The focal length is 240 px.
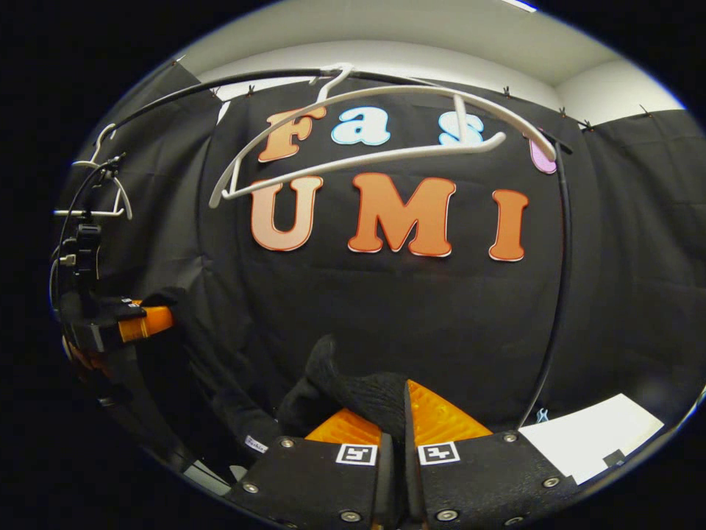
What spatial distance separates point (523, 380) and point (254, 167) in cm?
157.7

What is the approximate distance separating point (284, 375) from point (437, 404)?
41.07 inches

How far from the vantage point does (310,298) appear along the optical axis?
0.867 m

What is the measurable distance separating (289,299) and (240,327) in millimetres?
286

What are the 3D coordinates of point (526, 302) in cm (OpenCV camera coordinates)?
(66.4, 16.6, 71.6)

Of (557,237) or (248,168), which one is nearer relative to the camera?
(557,237)

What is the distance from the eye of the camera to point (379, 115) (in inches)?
32.76

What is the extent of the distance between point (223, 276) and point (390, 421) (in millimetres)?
986

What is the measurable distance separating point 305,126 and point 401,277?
82.7 centimetres

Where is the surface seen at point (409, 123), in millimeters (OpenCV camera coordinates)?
(212, -687, 811)

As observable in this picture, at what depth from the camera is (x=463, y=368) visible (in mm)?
749

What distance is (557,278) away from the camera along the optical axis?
0.698 meters

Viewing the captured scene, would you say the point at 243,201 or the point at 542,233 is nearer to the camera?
the point at 542,233

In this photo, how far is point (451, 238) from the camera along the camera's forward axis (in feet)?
2.556

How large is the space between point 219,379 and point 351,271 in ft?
2.816

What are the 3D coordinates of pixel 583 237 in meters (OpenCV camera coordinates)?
(1.041, -0.159, 0.680)

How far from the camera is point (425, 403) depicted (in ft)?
0.315

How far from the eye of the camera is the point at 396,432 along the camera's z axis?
0.246 feet

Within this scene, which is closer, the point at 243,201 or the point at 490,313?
the point at 490,313

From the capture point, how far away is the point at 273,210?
2.899ft

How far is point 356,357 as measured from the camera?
831 millimetres
